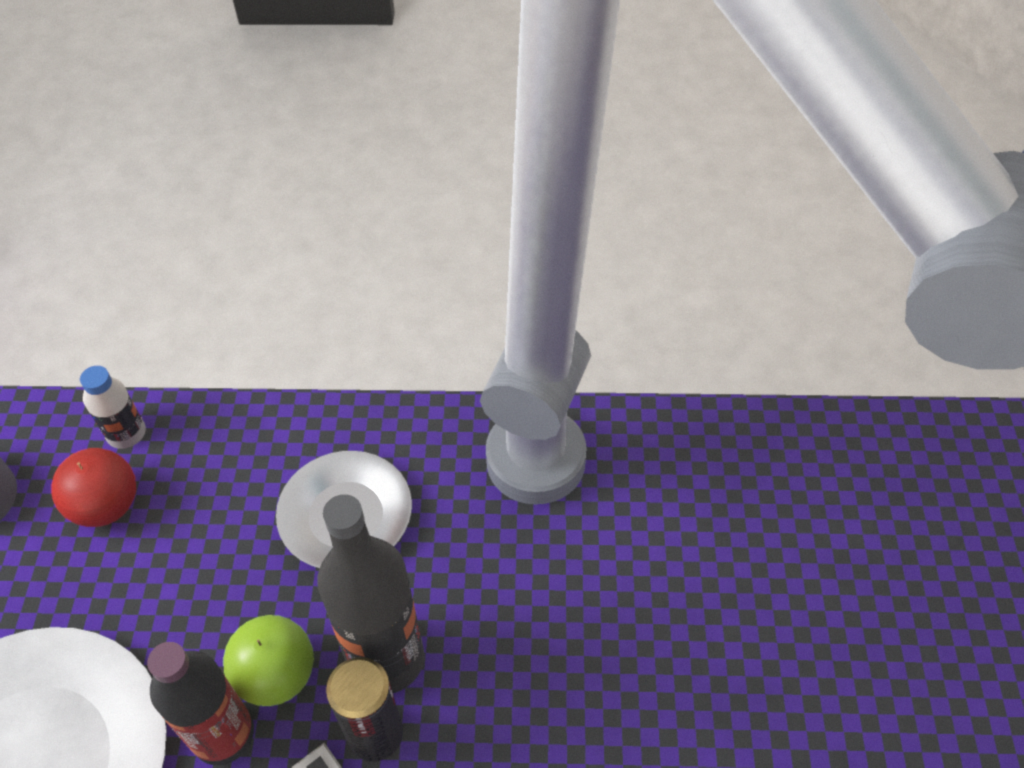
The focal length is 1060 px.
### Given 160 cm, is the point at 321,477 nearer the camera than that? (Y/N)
Y.

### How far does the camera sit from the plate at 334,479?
117.0 cm.

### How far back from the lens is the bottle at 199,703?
88.9 cm.

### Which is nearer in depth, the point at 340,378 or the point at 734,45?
The point at 340,378.

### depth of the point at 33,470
119.0 cm.

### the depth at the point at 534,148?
76.8 cm.

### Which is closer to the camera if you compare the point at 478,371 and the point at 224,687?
The point at 224,687.

